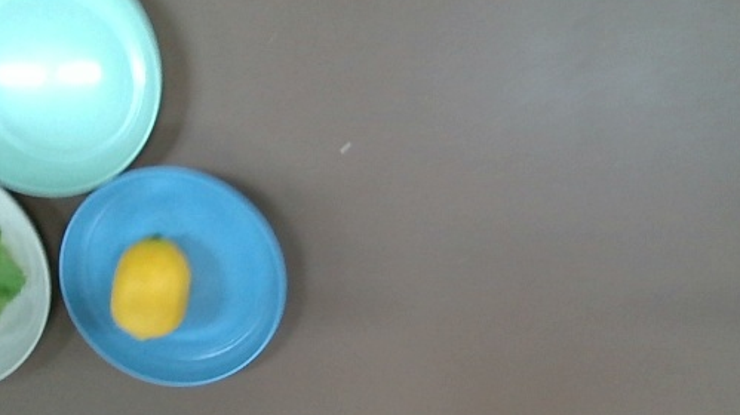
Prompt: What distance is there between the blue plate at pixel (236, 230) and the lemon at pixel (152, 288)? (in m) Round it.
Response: Estimated: 0.09 metres.

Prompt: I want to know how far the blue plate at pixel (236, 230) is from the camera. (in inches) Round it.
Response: Close to 20 inches.

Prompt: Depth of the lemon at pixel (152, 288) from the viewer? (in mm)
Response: Approximately 466 millimetres.

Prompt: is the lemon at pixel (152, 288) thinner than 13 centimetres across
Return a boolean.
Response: true

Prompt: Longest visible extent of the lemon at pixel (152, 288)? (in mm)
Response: Estimated 88 millimetres.

